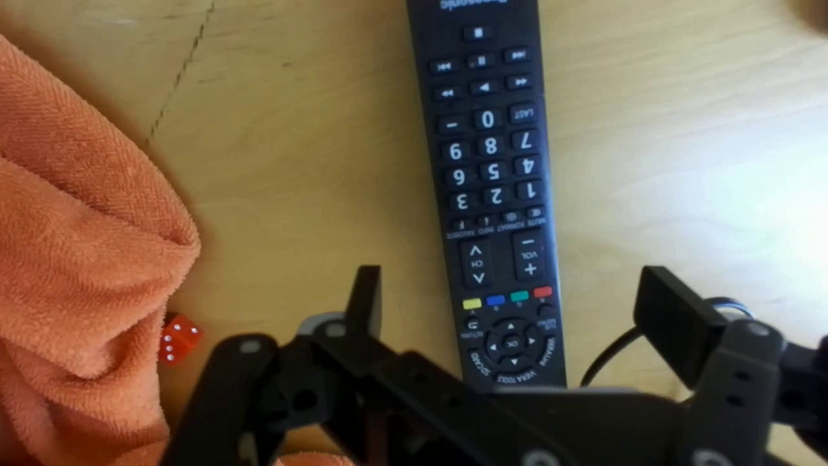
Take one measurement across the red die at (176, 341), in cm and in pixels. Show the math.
Actual size ≈ 1.6 cm
Opposite edges: (163, 329), (188, 352)
Apparent size = √((188 − 163)² + (352 − 329)²) = 34 px
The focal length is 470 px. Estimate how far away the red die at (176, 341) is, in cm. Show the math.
Depth = focal length × actual size / apparent size = 470 × 1.6 / 34 = 22.1 cm
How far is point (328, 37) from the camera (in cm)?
20.1
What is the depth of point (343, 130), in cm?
21.3
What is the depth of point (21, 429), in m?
0.208
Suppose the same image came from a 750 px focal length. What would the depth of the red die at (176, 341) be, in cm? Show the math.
Depth = focal length × actual size / apparent size = 750 × 1.6 / 34 = 35.3 cm
